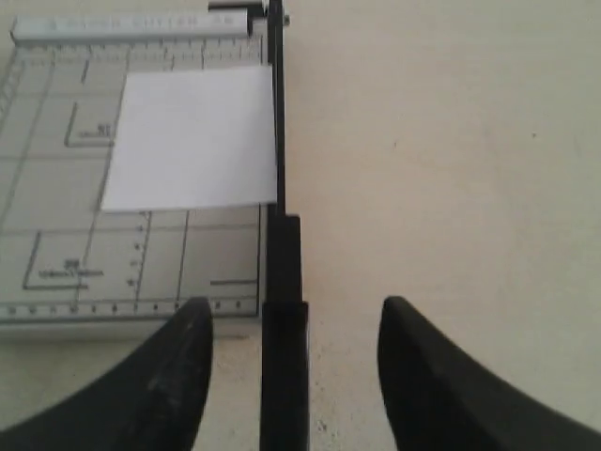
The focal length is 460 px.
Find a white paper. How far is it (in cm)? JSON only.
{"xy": [194, 143], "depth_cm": 28.0}
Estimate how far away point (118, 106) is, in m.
0.29
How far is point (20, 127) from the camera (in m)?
0.29
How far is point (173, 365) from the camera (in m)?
0.09
